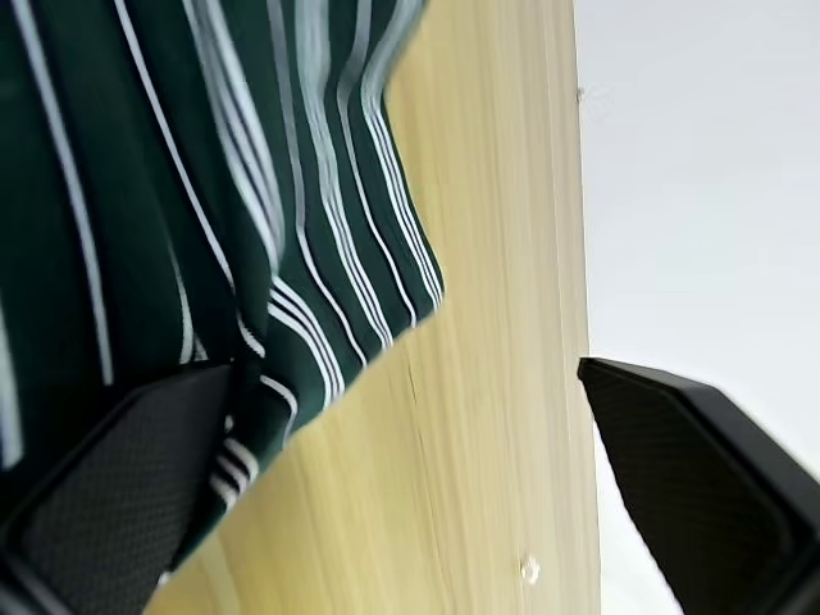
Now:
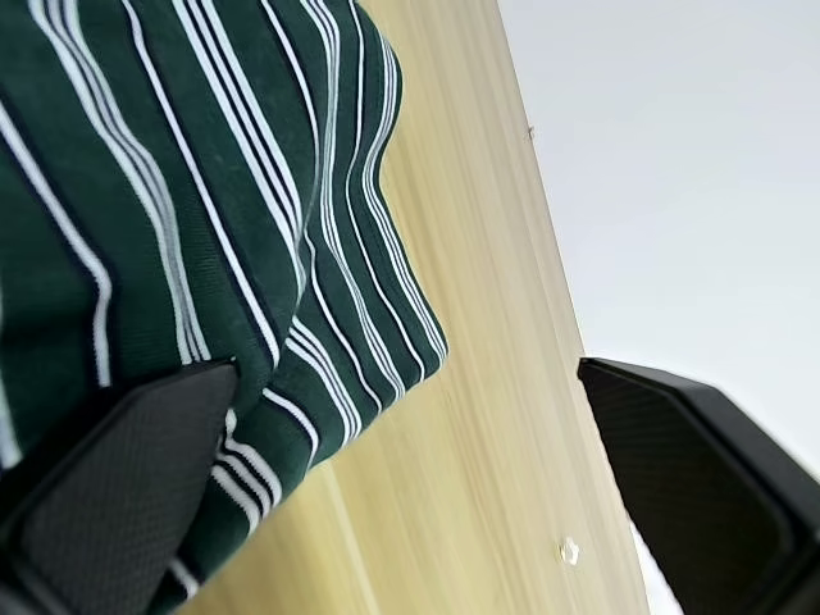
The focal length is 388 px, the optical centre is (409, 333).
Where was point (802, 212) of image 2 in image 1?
[810, 240]
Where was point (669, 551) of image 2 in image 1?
on the gripper
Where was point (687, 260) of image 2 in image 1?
[680, 271]
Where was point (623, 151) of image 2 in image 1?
[640, 139]
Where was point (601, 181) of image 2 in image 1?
[610, 169]
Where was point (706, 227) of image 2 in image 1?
[708, 239]
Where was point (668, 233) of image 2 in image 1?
[667, 239]
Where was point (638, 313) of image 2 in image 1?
[619, 316]
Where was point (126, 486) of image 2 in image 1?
on the gripper
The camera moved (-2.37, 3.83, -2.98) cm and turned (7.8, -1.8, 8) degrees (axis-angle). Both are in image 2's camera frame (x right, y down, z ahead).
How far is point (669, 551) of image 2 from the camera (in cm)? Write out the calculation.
In image 1: it moves with the camera, so can't triangulate
Depth ≈ 6.7 cm
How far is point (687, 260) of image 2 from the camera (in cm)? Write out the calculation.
In image 1: (680, 271)
Lens distortion: small
With the camera's turn undone = (680, 271) rotated by (-7.8, 1.8, -8) degrees = (685, 285)
Disparity in y = 285 - 260 = 25 px
Pixels from centre = 285 - 333 = -48 px
Depth = (focal length · move down - pixels from centre · move ahead) / disparity = (388 · 3.83 - (-48) · (-2.98)) / 25 = (1486.04 - 143.04) / 25 = 1343 / 25 = 53.7 cm
